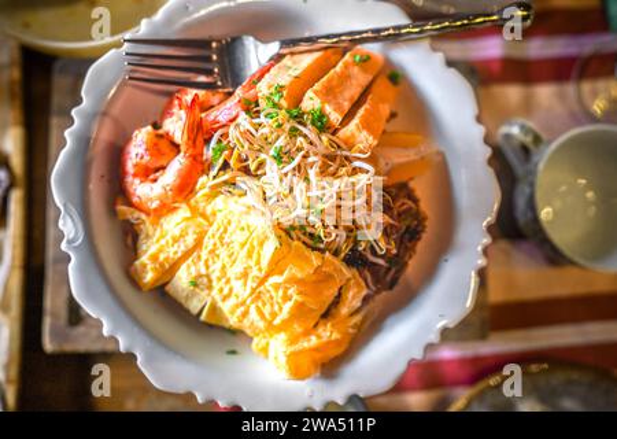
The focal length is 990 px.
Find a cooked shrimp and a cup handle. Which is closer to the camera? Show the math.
Cooked shrimp: at (163, 165), depth ≈ 50.3 cm
Cup handle: at (518, 144), depth ≈ 58.6 cm
Depths: 50.3 < 58.6
Closer: cooked shrimp
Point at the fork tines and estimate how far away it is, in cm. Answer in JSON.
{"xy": [176, 62], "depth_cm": 50.6}
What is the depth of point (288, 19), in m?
0.516
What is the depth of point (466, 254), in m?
0.509
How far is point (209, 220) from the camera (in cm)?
49.1
